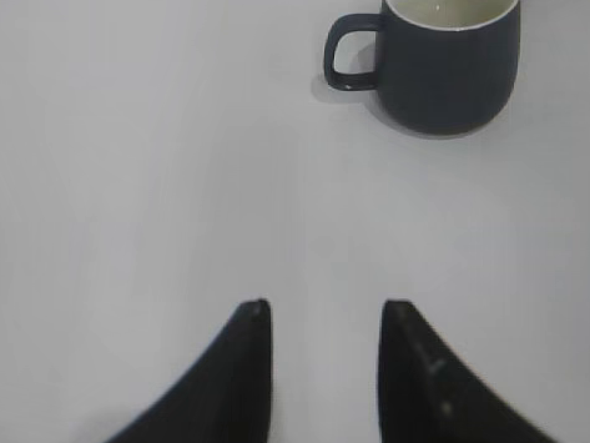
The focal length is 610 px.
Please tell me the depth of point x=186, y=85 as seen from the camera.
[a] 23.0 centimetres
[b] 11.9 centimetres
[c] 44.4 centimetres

c

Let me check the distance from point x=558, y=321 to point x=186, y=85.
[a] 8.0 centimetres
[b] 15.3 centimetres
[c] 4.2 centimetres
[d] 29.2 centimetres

d

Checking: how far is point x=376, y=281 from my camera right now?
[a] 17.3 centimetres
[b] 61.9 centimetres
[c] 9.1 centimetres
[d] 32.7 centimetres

d

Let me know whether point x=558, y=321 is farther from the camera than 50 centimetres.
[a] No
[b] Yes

a

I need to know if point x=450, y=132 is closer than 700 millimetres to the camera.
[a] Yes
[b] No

a

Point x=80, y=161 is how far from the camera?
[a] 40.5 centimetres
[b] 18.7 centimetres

a

